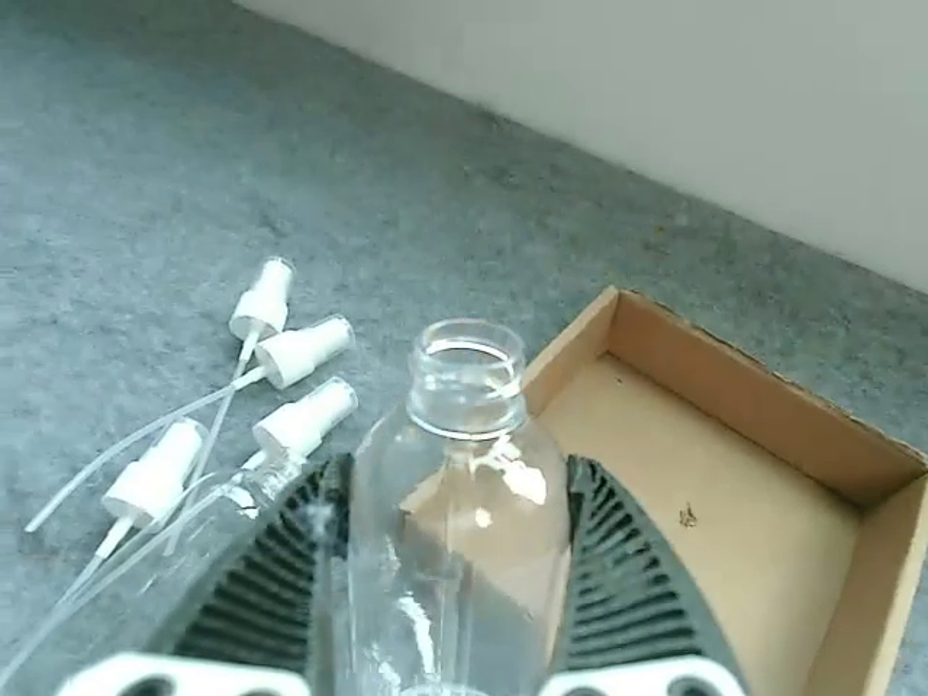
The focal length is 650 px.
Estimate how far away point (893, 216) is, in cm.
38.4
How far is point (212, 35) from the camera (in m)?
0.49
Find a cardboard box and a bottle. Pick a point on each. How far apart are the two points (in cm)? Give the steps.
Cardboard box: at (790, 508), depth ≈ 28.6 cm
Bottle: at (458, 525), depth ≈ 10.9 cm
Difference across the image ≈ 14.4 cm
Depth difference = 28.6 - 10.9 = 17.7 cm
Total distance = sqrt(difference across the image^2 + depth difference^2) = sqrt(14.4^2 + 17.7^2) = 22.8 cm
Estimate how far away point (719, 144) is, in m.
0.41
